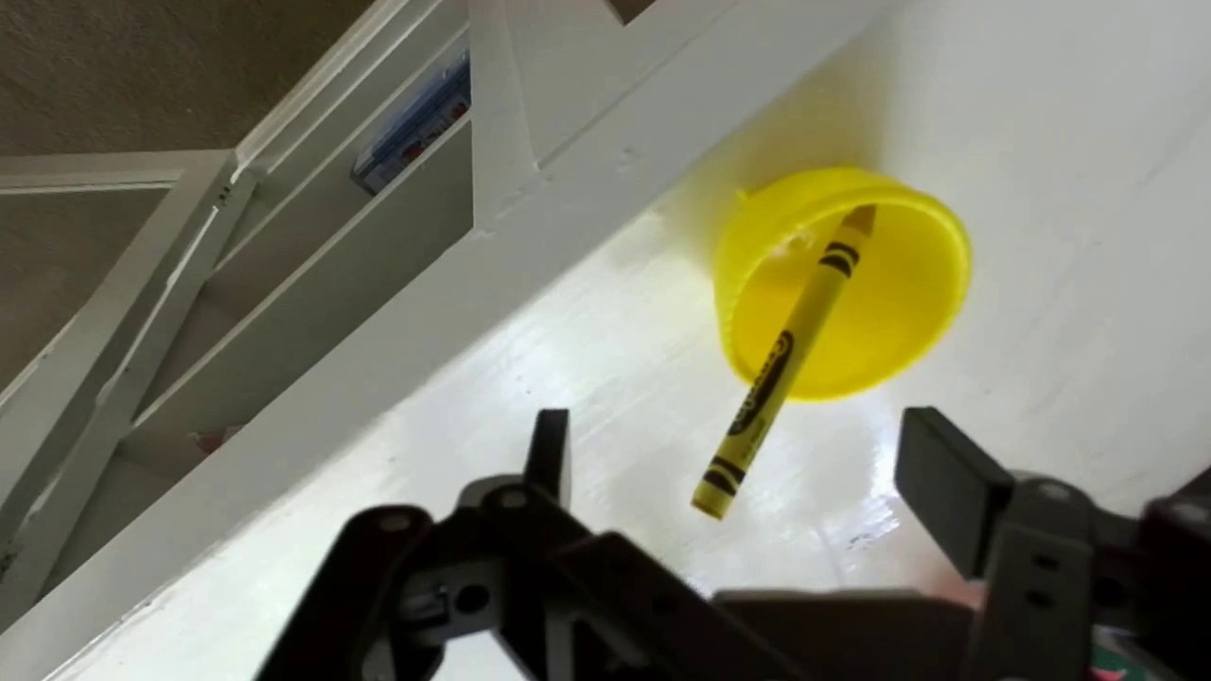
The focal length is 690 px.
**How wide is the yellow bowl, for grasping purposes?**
About 57 millimetres

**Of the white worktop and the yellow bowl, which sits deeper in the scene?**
The white worktop

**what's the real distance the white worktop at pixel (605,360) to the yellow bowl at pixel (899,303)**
About 80 millimetres

